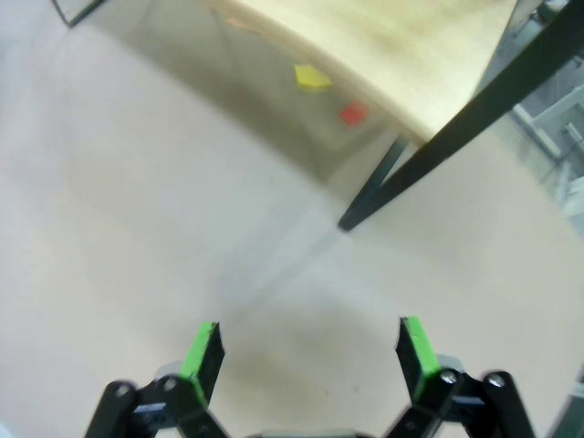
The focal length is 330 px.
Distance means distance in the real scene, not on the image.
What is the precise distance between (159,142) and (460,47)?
0.248 meters

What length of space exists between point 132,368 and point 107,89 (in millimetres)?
266

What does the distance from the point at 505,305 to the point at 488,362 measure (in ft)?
0.203

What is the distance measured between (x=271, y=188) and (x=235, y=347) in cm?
13.5

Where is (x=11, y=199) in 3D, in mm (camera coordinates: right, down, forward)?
(-285, -27, 250)

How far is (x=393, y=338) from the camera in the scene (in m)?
0.265

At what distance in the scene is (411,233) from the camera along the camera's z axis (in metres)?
0.284

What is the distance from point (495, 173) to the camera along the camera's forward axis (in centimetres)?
30.8

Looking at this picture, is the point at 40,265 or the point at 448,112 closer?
the point at 448,112

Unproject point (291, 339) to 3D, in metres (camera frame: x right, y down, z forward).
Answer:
(0.002, 0.093, 0.258)

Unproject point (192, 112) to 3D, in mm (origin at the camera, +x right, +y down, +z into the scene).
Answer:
(-89, -104, 283)

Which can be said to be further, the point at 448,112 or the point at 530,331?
the point at 530,331

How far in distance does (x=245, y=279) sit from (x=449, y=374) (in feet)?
0.634

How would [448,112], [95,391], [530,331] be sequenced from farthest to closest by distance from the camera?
[530,331], [95,391], [448,112]

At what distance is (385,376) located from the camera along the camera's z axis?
259 mm

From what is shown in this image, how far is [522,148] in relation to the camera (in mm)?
1352

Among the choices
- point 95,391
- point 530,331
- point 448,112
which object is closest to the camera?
point 448,112

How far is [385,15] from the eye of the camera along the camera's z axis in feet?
0.434

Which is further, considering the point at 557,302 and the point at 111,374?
the point at 557,302

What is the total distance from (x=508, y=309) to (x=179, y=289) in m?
0.321

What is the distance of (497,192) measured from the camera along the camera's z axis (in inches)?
11.95

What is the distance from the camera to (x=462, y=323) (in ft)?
0.898

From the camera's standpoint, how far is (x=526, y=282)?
0.289m
